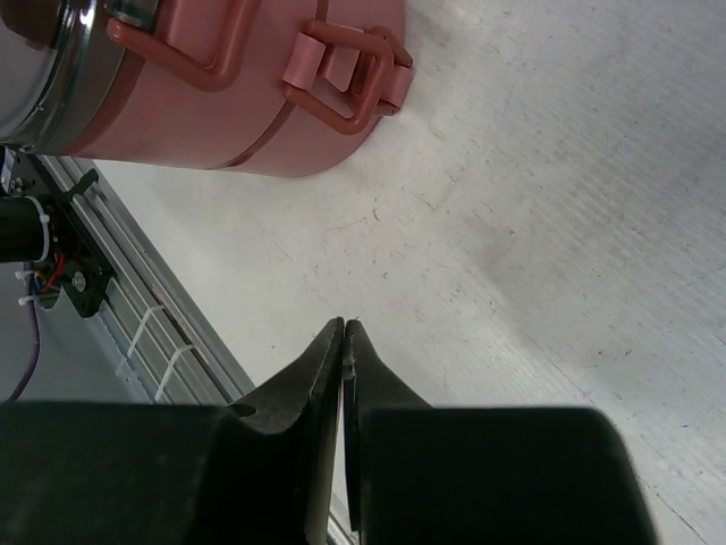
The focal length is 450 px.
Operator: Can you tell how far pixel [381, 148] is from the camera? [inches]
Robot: ~9.4 in
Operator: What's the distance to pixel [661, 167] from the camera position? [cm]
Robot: ~17.2 cm
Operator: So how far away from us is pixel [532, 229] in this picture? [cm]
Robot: ~20.1 cm
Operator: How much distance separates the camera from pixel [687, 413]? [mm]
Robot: ~177 mm
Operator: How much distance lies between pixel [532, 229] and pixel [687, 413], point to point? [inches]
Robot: ~3.8 in
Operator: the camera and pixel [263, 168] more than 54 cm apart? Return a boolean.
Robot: False
